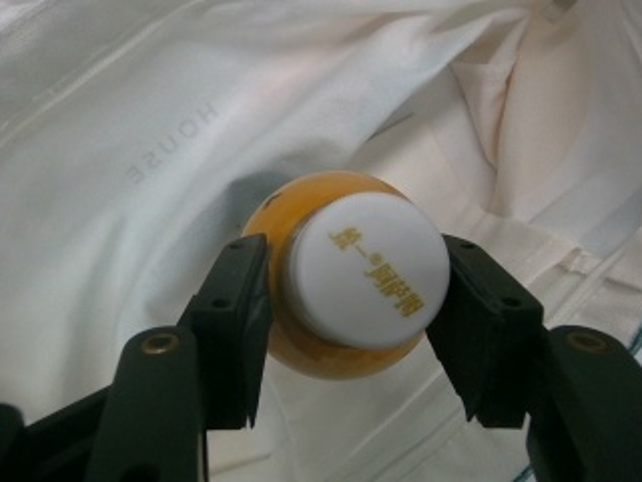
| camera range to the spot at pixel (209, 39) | 19.0 centimetres |
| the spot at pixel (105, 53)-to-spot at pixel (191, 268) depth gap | 3.8 centimetres |
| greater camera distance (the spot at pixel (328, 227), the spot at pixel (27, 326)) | the spot at pixel (27, 326) |
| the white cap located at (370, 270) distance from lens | 8.9 centimetres |
